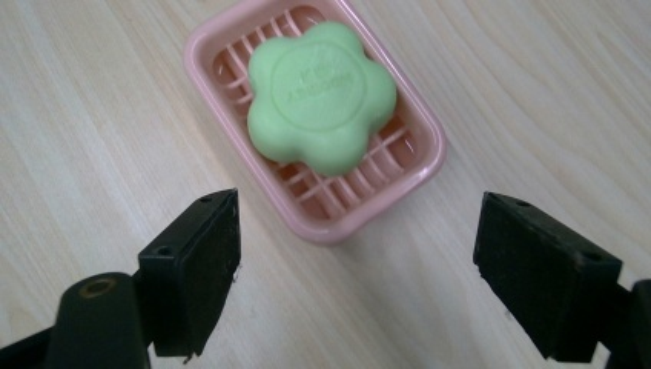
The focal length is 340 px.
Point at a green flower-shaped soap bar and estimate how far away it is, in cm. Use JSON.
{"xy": [324, 89], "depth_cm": 13.5}
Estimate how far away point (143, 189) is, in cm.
17.9
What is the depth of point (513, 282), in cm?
8.0
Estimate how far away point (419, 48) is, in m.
0.195
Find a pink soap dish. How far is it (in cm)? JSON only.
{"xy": [326, 205], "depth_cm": 16.6}
